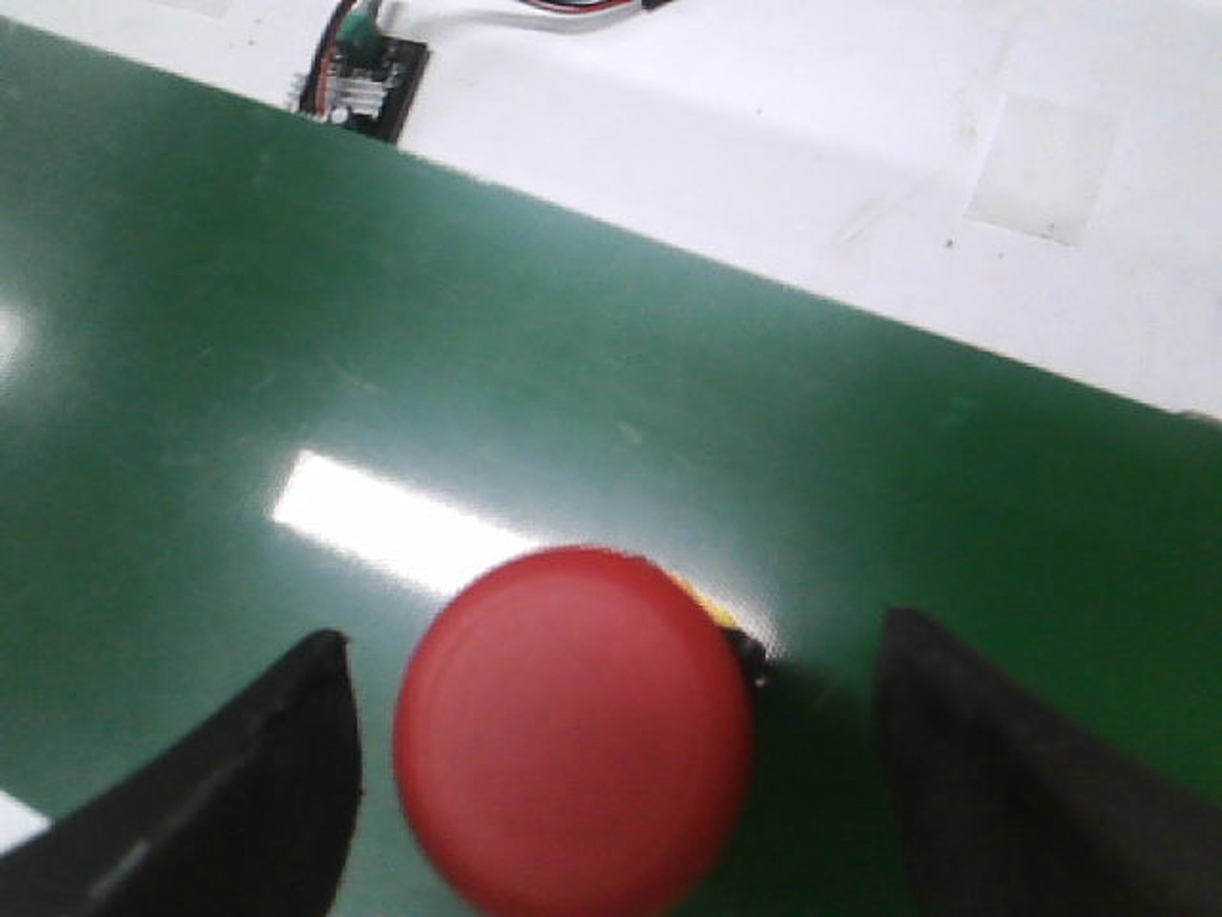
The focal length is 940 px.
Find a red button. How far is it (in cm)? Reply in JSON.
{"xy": [575, 711], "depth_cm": 9.5}
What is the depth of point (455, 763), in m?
0.096
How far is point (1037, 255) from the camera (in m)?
0.254
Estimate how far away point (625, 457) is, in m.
0.182
